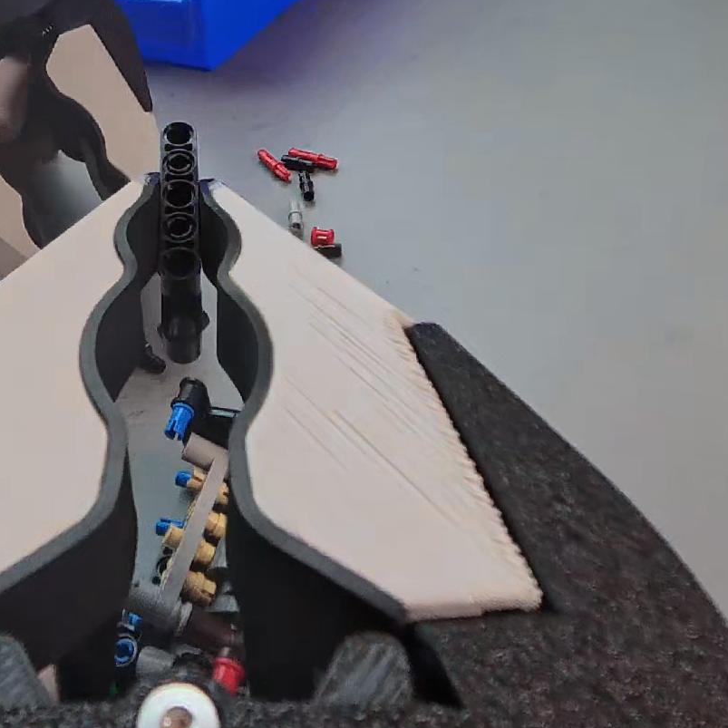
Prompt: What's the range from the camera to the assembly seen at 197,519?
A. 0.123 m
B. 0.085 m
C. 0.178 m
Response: C

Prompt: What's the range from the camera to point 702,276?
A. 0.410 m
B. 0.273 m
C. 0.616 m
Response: B

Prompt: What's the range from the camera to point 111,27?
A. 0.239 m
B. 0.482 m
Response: A

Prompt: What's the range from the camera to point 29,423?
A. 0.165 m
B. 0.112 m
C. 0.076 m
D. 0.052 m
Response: C

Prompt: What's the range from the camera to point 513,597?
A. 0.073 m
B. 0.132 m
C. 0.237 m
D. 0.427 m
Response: A

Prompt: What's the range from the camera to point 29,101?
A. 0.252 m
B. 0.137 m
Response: A

